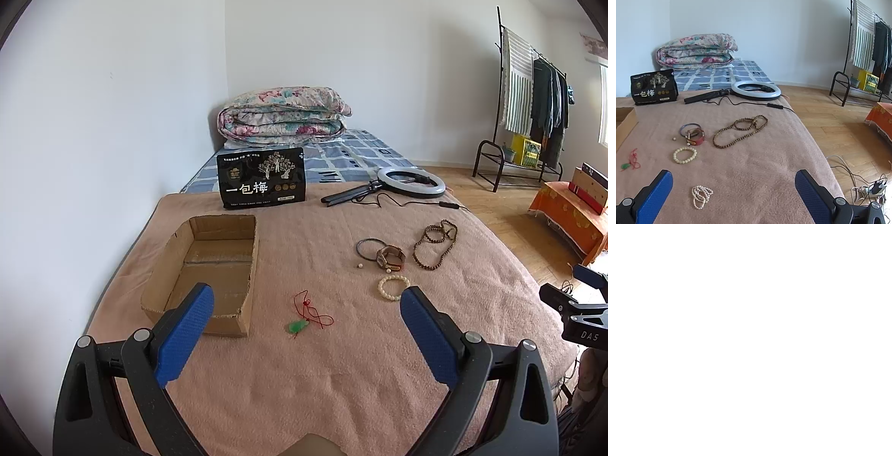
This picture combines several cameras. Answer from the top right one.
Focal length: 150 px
Which is farther away in this picture, the spot at (649, 173) or the spot at (684, 28)? Tell me briefly.
It's the spot at (684, 28).
From this vantage point, how far off is the pink blanket at (760, 207)? Tell me briefly.
The pink blanket at (760, 207) sits about 0.240 m away.
Would you say the spot at (724, 12) is behind the spot at (748, 192), depth-wise, from the camera's view? Yes or no?
yes
In terms of depth, which comes first from the camera: the spot at (734, 193) or the spot at (794, 92)? Tell me briefly.
The nearer one is the spot at (734, 193).
Give me the depth of the spot at (843, 180). Tell me briefly.
About 0.660 m from the camera.
Please compute the straight-line distance between the spot at (843, 180) and the pink blanket at (760, 207). Tell me briefly.
roughly 0.699 m
What's the spatial distance between the spot at (649, 173) and the spot at (734, 193)? Tell me briefly.
The distance is about 0.216 m.
